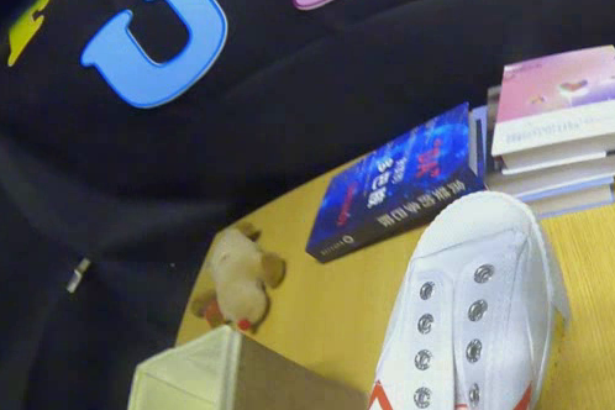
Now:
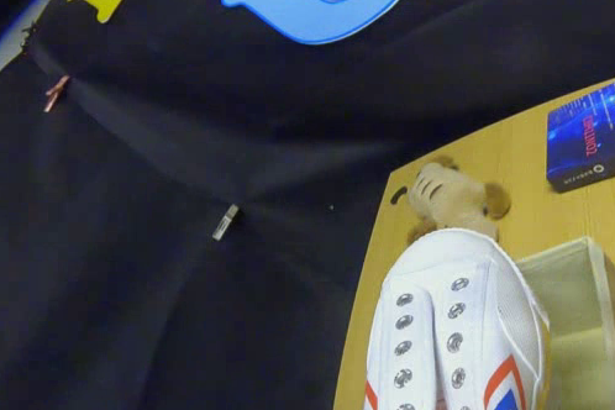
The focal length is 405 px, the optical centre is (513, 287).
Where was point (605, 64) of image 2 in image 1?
[398, 120]
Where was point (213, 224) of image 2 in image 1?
[68, 276]
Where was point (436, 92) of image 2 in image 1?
[247, 153]
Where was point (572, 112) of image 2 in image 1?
[346, 178]
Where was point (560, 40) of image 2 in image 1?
[356, 98]
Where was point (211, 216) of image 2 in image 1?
[67, 269]
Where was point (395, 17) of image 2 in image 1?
[211, 80]
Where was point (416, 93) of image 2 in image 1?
[230, 154]
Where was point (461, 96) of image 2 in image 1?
[268, 158]
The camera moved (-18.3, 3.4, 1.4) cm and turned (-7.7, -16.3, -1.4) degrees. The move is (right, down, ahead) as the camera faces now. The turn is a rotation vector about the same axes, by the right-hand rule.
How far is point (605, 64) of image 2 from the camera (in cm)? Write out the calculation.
Same point in image 1: (398, 120)
Lens distortion: too large to triangulate
Depth: about 65.6 cm
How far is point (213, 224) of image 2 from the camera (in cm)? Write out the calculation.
Same point in image 1: (68, 276)
Lens distortion: too large to triangulate
Depth: about 84.6 cm
